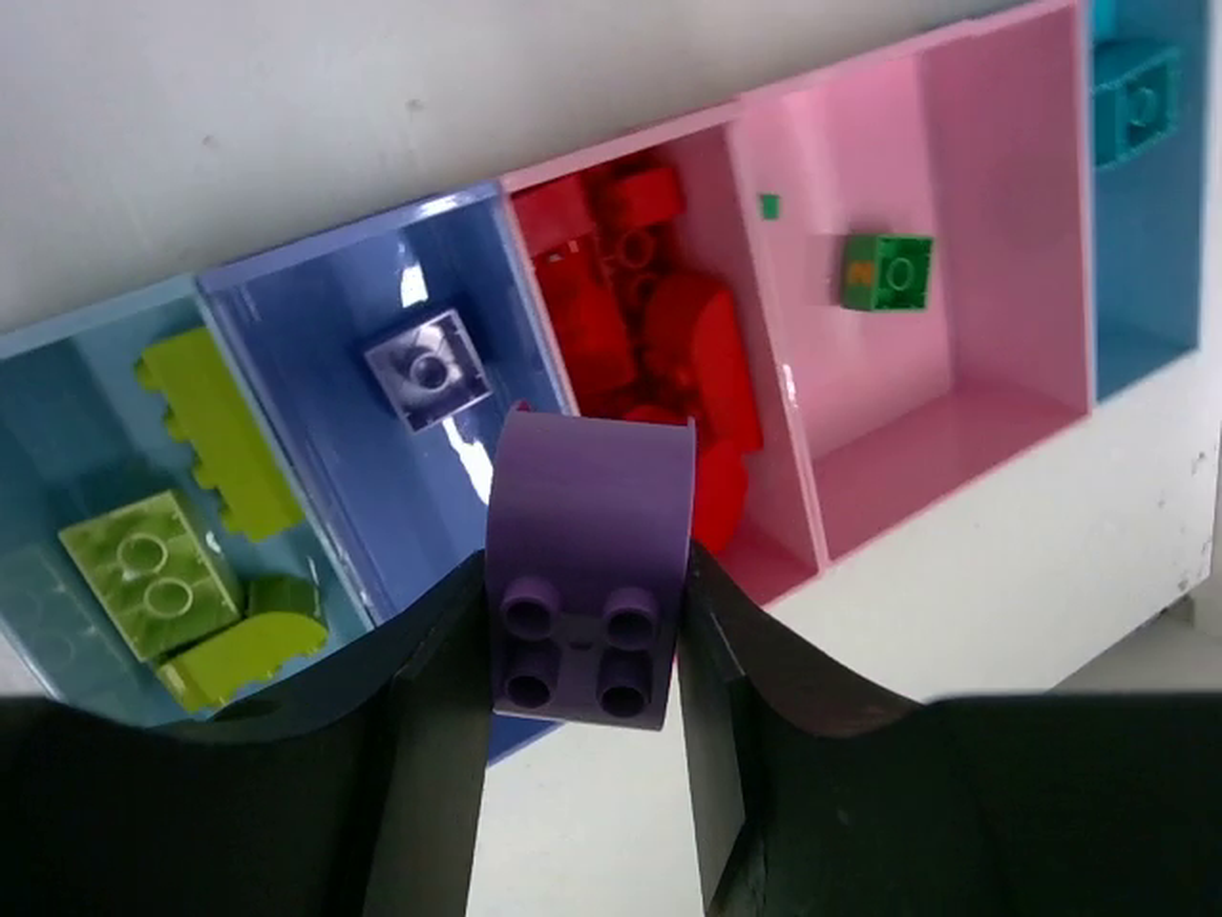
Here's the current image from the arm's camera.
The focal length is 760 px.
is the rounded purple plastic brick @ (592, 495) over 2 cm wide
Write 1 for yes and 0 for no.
1
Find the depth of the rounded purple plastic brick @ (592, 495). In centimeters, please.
11.7 cm
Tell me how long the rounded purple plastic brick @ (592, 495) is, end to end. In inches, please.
2.0 in
